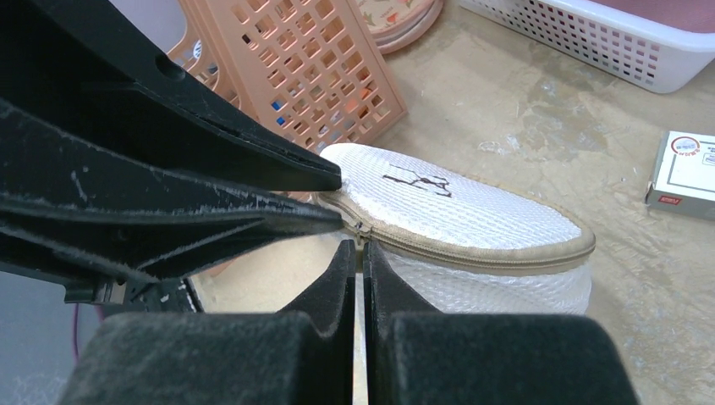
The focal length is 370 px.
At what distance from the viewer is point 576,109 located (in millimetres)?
358

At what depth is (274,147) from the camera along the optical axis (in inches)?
5.43

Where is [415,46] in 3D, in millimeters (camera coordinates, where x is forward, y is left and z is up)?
(481, -77, 206)

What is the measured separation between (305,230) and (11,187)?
93 millimetres

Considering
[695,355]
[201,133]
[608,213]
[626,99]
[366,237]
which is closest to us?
[201,133]

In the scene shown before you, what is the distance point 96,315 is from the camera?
1.674 ft

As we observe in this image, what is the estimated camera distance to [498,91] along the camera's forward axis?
40.2 centimetres

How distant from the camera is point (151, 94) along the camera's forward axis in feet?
0.35

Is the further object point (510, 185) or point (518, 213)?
point (510, 185)

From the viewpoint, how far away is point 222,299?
445 mm

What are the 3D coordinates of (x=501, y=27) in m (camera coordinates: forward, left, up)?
(0.436, -0.173, 0.210)

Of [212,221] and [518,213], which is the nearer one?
[212,221]

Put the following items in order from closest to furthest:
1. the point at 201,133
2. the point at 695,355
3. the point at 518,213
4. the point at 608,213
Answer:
the point at 201,133 → the point at 518,213 → the point at 695,355 → the point at 608,213

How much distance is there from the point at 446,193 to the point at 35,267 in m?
0.16

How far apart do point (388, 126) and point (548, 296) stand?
0.32 metres

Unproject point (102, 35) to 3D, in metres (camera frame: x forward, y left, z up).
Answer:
(0.099, 0.069, 0.045)

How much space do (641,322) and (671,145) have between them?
0.14m

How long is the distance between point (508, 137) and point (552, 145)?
0.137ft

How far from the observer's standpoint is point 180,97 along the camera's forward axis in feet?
0.38

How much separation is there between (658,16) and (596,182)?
14.5 centimetres

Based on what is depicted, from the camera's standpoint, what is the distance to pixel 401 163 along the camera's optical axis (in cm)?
19.4

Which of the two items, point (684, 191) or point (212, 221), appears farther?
point (684, 191)

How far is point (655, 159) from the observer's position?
28.8cm
